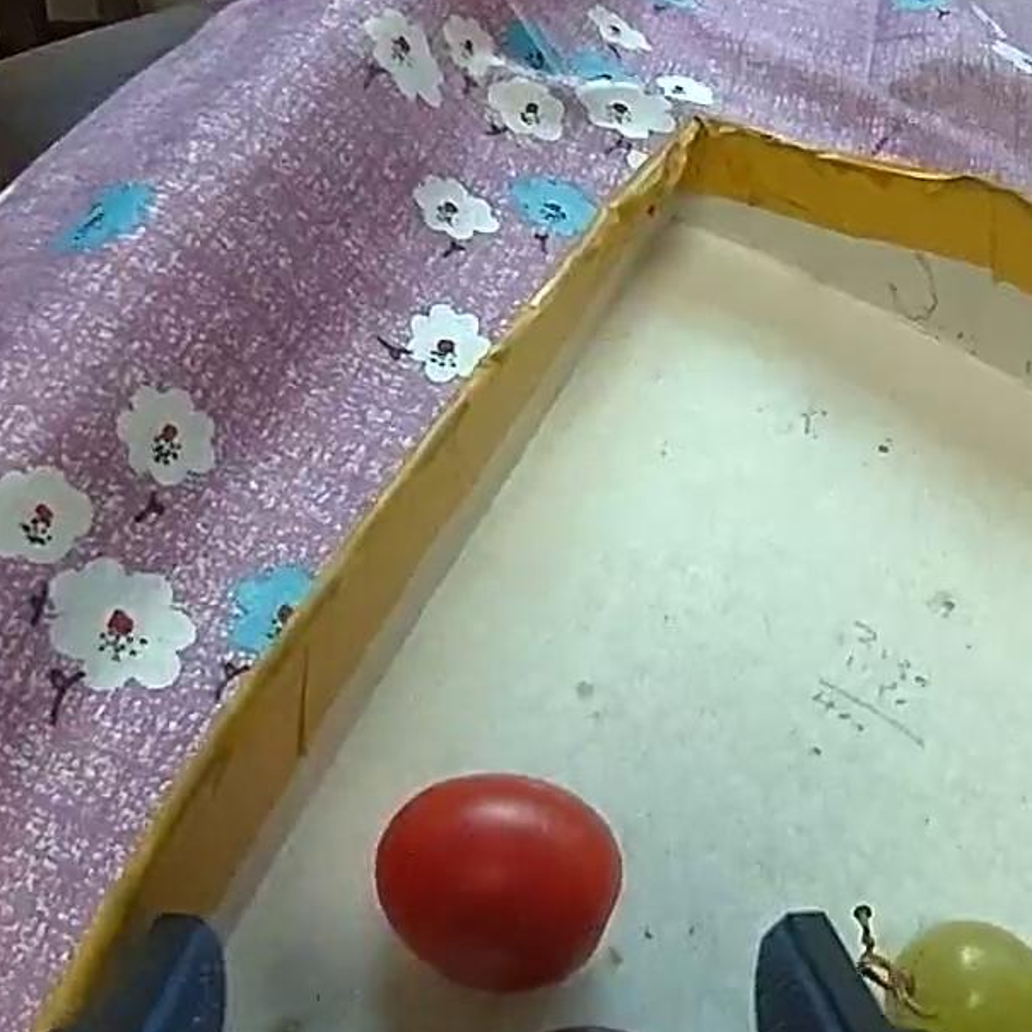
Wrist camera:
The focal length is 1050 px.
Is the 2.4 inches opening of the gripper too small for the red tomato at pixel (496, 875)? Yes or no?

No

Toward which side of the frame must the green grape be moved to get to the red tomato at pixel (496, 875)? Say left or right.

left

